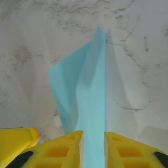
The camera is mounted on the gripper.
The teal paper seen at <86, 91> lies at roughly 0.146 m from the camera.
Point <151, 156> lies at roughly 0.058 m from the camera.
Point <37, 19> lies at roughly 0.243 m from the camera.
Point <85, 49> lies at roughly 0.155 m from the camera.
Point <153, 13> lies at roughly 0.107 m from the camera.
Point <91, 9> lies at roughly 0.155 m from the camera.
